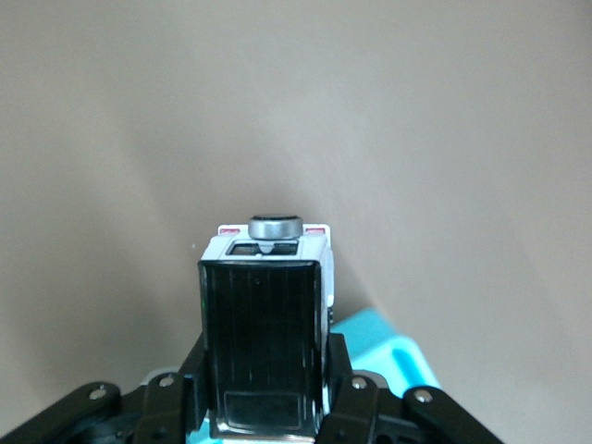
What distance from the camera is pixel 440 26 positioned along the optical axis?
0.323m

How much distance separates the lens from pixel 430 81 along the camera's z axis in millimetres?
327

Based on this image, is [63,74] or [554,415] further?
[554,415]

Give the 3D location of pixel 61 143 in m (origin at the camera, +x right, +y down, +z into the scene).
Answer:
(-0.223, -0.075, 0.334)

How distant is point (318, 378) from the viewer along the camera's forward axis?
124mm

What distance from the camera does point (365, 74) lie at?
32.7cm

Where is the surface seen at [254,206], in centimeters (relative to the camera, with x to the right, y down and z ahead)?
(-4.1, -1.6, 33.8)

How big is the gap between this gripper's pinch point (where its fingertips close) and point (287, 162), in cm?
20.6

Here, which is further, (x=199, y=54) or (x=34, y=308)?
(x=34, y=308)

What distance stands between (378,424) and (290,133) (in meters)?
0.271

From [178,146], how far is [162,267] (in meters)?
0.116

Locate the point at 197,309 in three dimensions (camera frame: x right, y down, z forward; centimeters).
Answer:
(-9.8, 8.3, 34.6)

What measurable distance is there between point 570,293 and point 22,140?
54.3 centimetres

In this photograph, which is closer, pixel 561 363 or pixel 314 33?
pixel 314 33

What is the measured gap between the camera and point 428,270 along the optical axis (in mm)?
341

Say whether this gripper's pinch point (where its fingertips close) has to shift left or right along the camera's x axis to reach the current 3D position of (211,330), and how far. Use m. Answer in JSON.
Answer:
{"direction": "left", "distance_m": 0.019}

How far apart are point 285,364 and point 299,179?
23.2 cm

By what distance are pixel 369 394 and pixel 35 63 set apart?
39.8cm

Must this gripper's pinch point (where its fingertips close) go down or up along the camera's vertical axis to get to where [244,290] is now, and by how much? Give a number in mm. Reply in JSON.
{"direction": "up", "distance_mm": 37}

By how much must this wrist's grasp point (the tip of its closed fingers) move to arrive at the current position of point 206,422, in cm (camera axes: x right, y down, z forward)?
(-5.8, 8.9, 10.2)

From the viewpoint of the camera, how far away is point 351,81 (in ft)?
1.074

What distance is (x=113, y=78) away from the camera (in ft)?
1.079

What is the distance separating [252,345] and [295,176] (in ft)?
0.756

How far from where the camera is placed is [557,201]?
13.19 inches

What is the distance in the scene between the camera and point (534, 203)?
33.5 centimetres
